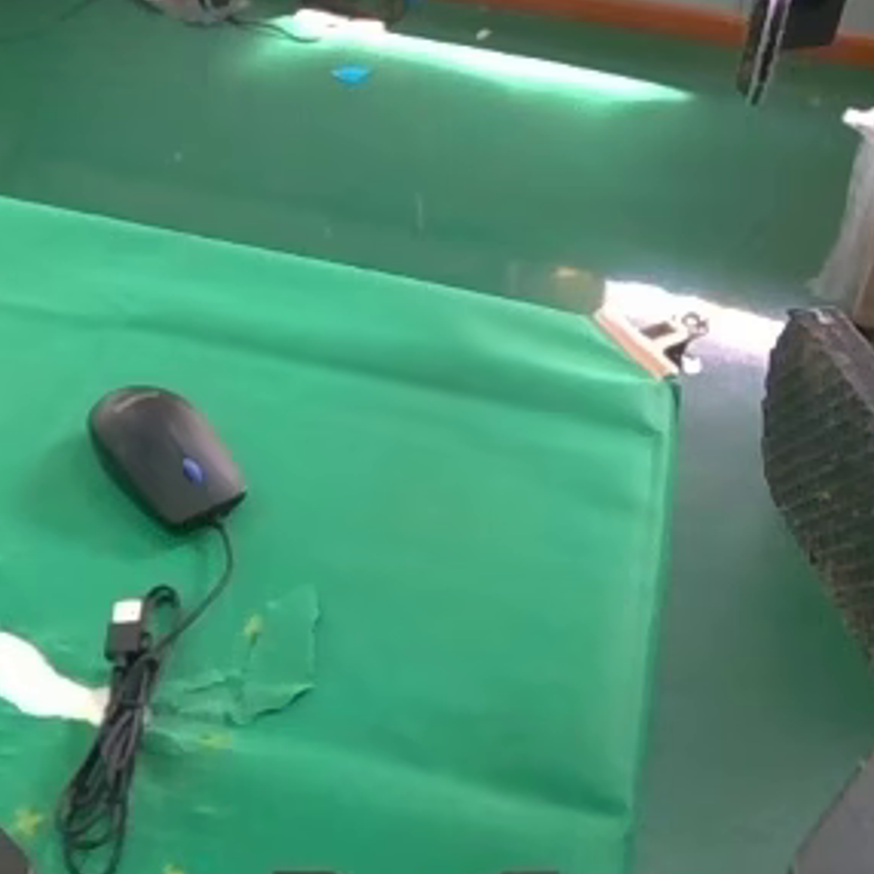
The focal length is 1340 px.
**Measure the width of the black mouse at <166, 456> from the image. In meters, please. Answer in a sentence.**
For the black mouse at <166, 456>, the width is 0.062 meters.

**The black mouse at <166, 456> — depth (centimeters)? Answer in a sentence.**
The camera is separated from the black mouse at <166, 456> by 73.9 centimeters.

